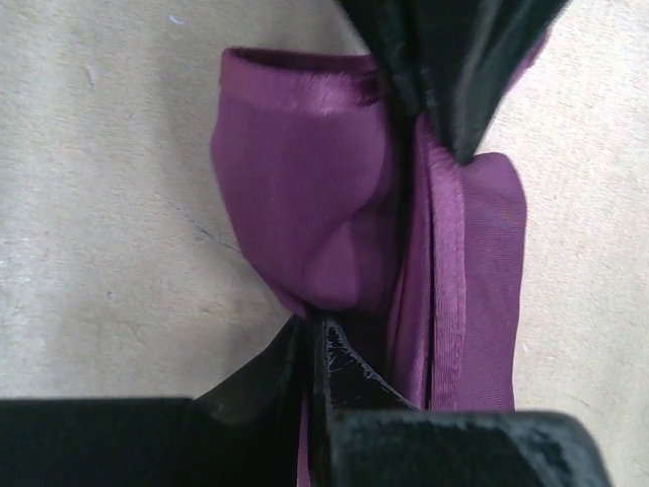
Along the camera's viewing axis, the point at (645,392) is 21.4 cm out.
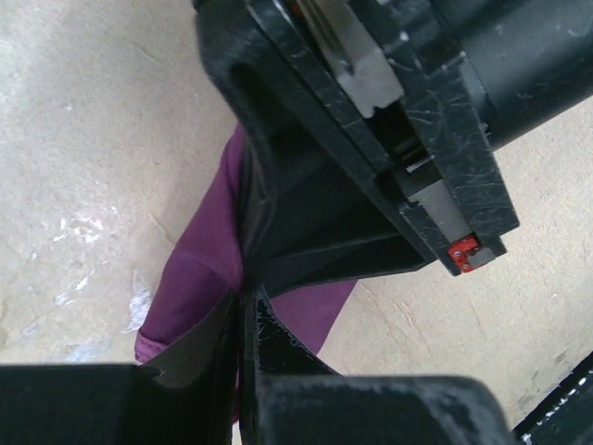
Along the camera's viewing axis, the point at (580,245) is 23.3 cm out.
